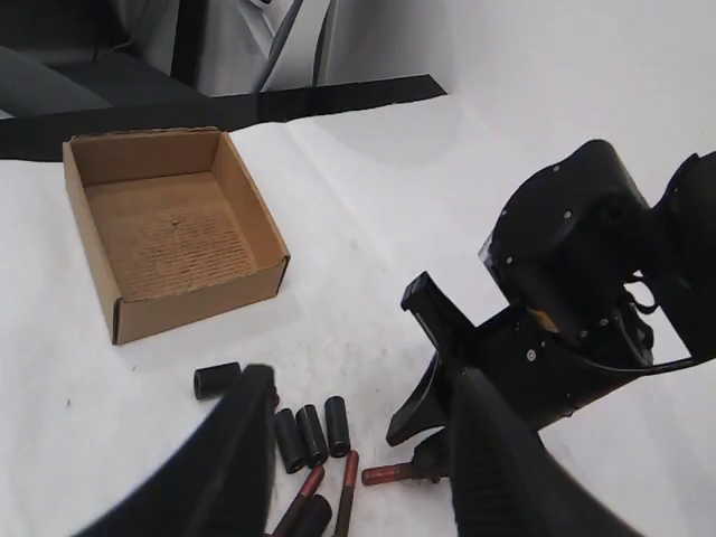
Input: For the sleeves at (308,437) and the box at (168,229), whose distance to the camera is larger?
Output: the box
